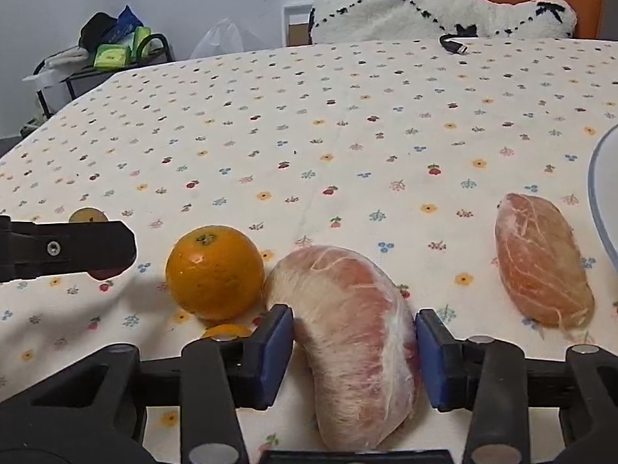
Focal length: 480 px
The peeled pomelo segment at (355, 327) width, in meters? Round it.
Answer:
roughly 0.03 meters
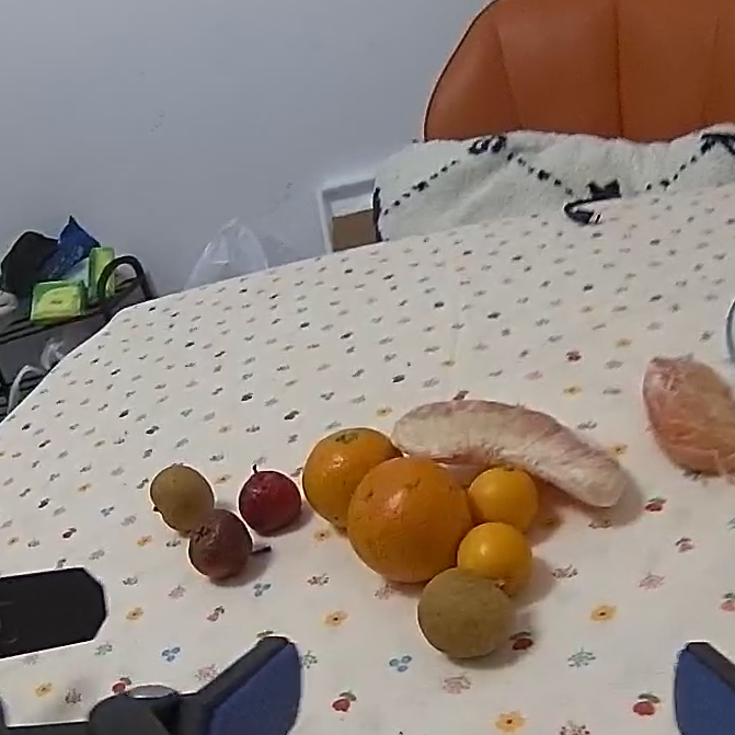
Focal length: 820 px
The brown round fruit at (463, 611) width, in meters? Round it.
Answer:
roughly 0.03 meters
